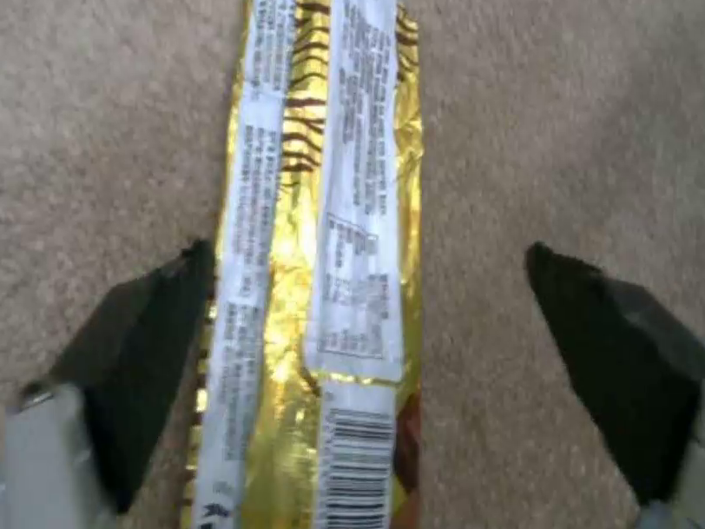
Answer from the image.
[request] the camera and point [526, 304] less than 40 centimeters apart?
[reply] Yes.
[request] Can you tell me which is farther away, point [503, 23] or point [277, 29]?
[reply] Point [503, 23].
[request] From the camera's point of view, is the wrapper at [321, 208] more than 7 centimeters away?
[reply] Yes.
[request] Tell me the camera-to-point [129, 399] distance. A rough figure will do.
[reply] 8 centimeters.
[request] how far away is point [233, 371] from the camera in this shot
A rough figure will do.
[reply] 12 centimeters.
